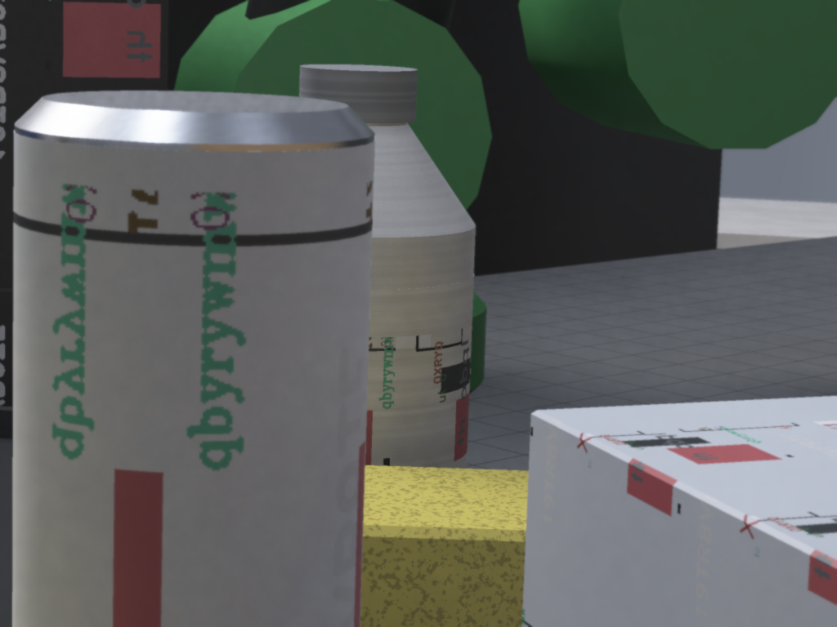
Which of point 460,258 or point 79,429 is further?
point 460,258

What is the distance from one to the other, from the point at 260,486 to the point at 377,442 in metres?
0.231

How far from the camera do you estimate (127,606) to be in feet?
0.993

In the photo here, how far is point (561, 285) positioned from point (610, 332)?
13.6 centimetres

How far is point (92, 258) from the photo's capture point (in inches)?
11.68

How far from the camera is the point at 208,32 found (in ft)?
2.665

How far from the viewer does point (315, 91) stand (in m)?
0.538

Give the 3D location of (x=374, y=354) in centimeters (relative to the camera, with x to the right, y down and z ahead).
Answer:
(-1.1, 1.0, 52.9)

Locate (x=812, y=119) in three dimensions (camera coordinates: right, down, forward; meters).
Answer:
(0.141, -0.070, 0.769)

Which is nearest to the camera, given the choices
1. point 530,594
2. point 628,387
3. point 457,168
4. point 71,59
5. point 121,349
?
point 121,349

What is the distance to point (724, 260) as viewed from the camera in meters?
1.180

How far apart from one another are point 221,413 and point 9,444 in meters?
0.382

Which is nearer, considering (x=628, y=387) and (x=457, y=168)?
(x=457, y=168)

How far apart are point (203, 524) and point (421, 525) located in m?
0.159

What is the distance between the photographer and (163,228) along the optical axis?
29.3 cm

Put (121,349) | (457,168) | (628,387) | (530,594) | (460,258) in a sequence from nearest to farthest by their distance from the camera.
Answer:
(121,349) < (530,594) < (460,258) < (457,168) < (628,387)

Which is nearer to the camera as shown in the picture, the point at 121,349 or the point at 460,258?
the point at 121,349

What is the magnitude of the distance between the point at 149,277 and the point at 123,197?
12mm

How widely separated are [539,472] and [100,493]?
0.105m

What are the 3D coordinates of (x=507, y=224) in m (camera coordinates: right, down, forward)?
(0.058, -0.059, 1.403)

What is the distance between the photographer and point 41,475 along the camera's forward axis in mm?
308

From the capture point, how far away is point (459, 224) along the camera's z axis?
54.1 cm

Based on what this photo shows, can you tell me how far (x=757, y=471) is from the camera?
13.52 inches
